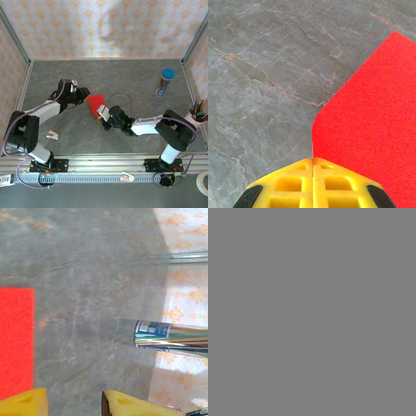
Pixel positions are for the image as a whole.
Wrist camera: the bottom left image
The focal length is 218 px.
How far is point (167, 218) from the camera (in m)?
0.589
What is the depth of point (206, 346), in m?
0.428
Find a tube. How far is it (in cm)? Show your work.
Pixel: (187, 341)
Endpoints: (187, 355), (191, 326)
Size in the image = √((191 - 187)² + (355 - 326)²) = 29 px
Real size ≈ 6.2 cm
Depth = focal length · real size / size in the image = 218 · 6.2 / 29 = 46.6 cm
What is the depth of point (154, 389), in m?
0.728
